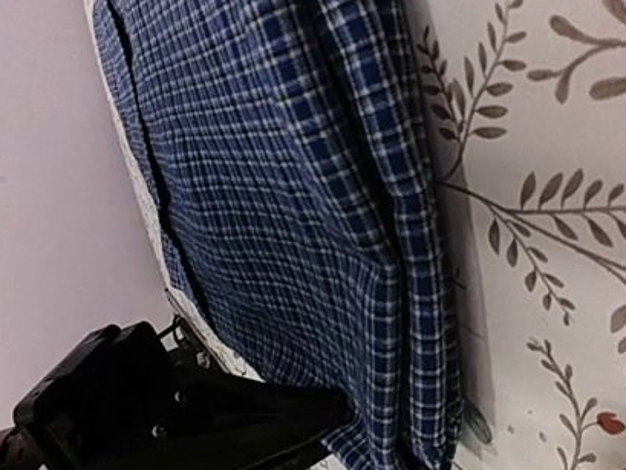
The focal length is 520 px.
I want to know how far the spot at (x=135, y=218) is from the camera. Reply in plain English.
The image puts the spot at (x=135, y=218) at a depth of 799 mm.

I want to know how far the spot at (x=508, y=469) is from the camera. Reply in plain English.
The image puts the spot at (x=508, y=469) at a depth of 122 mm.

I want to know how far the spot at (x=515, y=291) is from the camera. Reply in plain English.
The image puts the spot at (x=515, y=291) at a depth of 101 mm.

I want to know how far the spot at (x=478, y=354) is from the camera. Reply in plain English.
The image puts the spot at (x=478, y=354) at a depth of 120 mm.

I want to know how far the spot at (x=602, y=141) is from the camera. Reply in plain English.
The image puts the spot at (x=602, y=141) at a depth of 71 mm.

I want to know how far the spot at (x=230, y=235) is from the camera. Reply in plain English.
The image puts the spot at (x=230, y=235) at a depth of 189 mm.

Quick one: depth of the spot at (x=554, y=196)? Reply in plain English.
The spot at (x=554, y=196) sits 84 mm from the camera.

